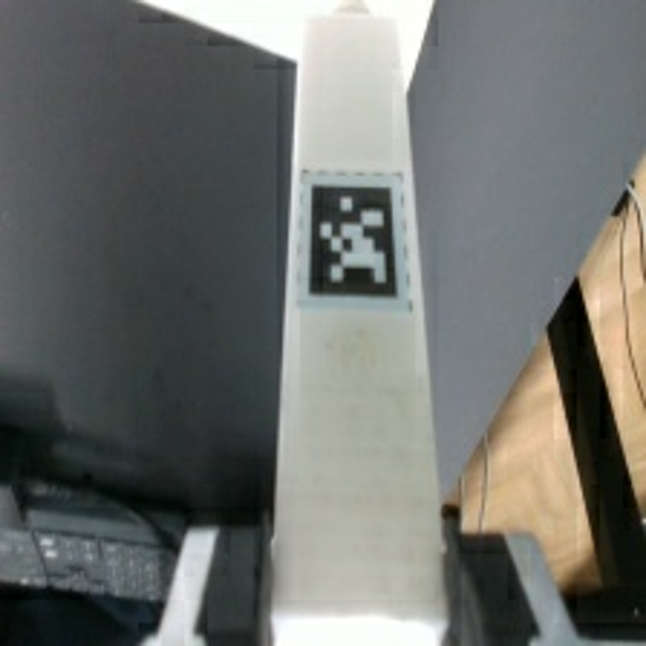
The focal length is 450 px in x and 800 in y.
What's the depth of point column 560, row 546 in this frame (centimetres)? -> 211.1 cm
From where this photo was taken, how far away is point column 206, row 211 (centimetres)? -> 28.6 cm
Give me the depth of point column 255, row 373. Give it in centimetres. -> 36.4 cm
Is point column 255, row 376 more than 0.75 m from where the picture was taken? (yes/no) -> no
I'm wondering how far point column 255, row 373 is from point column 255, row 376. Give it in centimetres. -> 0.3 cm
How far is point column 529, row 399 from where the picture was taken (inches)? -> 62.2 in
